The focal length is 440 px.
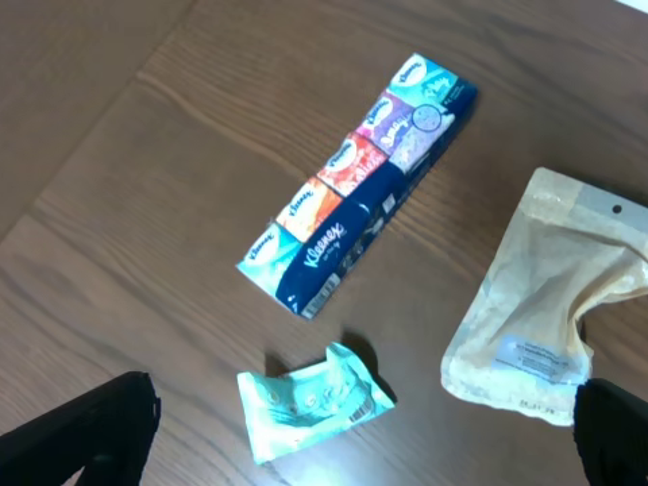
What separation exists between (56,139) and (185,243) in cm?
19.0

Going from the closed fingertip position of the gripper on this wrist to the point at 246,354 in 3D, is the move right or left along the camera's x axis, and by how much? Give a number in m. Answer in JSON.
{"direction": "left", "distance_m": 0.082}

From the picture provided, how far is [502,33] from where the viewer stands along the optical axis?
46.6 centimetres

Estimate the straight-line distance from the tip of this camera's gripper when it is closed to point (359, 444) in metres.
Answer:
0.330

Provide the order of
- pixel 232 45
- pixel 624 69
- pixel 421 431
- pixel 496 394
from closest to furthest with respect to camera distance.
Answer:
pixel 496 394 < pixel 421 431 < pixel 624 69 < pixel 232 45

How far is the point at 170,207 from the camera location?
486 mm

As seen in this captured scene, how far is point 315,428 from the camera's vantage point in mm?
364

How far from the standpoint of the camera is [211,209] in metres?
0.476

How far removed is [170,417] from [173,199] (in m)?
0.222

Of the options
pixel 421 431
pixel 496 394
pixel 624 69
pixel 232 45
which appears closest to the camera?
pixel 496 394

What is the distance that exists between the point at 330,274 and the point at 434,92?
0.195 metres

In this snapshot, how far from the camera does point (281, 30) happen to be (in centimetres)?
51.9

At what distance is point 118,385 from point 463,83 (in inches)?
15.73

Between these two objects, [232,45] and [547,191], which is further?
[232,45]

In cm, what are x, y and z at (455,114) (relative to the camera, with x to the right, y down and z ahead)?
(12.2, -12.0, 39.7)

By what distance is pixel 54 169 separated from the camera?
0.521 metres

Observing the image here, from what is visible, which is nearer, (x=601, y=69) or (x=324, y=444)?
(x=324, y=444)

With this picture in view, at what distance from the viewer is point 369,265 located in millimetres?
428

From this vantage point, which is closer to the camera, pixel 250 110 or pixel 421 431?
pixel 421 431

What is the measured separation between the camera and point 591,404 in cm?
8.3

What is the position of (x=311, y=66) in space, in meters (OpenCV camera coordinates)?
(-0.013, -0.199, 0.499)

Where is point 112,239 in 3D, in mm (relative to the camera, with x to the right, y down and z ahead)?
(-224, -4, 489)

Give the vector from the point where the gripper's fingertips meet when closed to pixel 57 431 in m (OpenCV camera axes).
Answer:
(-0.049, -0.005, -0.023)

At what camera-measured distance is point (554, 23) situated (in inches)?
18.02

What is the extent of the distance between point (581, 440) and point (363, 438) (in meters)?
0.331

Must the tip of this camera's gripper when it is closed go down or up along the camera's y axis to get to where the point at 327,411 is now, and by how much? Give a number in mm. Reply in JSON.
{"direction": "down", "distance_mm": 106}

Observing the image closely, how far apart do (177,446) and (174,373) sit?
0.066 meters
